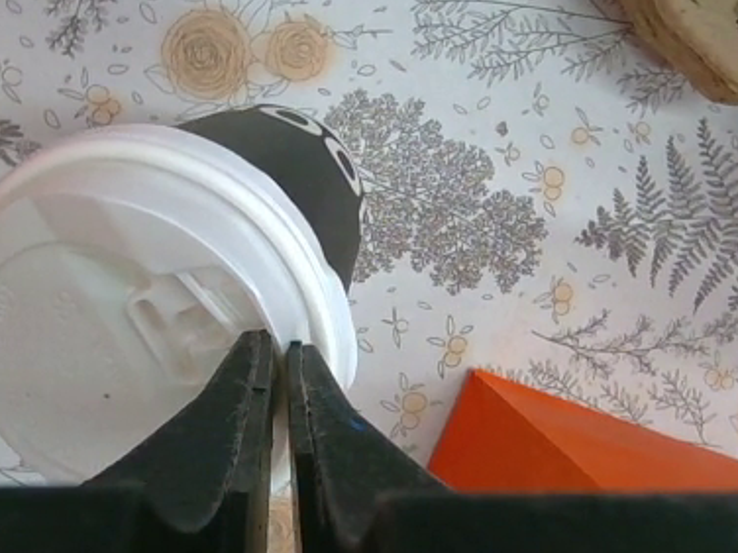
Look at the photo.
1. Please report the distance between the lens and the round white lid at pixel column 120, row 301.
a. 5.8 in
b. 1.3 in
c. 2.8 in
a
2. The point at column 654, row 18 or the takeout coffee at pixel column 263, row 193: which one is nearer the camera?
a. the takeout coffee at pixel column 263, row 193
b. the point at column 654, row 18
a
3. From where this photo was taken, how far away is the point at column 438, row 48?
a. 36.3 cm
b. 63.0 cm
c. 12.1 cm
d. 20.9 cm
a
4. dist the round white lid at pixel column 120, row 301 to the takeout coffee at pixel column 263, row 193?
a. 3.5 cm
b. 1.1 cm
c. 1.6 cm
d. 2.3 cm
a
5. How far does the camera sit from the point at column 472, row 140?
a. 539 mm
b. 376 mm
b
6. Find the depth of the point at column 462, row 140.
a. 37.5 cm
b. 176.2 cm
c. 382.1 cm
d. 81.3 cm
a
